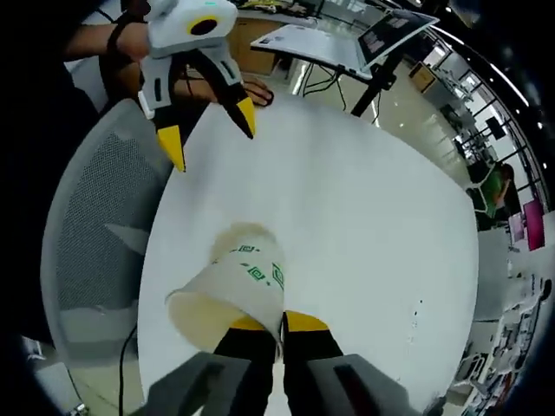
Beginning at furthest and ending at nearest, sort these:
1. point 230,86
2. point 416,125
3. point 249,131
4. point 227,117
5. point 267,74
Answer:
point 416,125 > point 267,74 > point 227,117 > point 249,131 > point 230,86

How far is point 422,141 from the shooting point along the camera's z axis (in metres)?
1.722

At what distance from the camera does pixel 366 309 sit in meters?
0.295

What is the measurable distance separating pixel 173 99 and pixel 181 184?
182 millimetres

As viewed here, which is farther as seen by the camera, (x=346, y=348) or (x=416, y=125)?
(x=416, y=125)

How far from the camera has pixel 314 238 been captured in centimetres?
30.9

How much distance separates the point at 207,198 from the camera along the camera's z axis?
0.955 feet

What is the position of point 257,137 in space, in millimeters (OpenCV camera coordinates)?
(-43, -168, 339)

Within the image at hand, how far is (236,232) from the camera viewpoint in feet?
0.941

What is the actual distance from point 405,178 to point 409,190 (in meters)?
0.036

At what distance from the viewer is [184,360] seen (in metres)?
0.212

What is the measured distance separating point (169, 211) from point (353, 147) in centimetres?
41.5

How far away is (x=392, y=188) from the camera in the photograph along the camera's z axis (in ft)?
1.245

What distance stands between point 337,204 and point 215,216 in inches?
8.83

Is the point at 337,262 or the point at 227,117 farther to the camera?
the point at 227,117

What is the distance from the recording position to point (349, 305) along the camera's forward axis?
11.46 inches

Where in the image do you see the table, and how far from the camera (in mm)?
(364, 198), 352 mm

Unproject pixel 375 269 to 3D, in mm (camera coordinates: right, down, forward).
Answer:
(194, 99, 318)
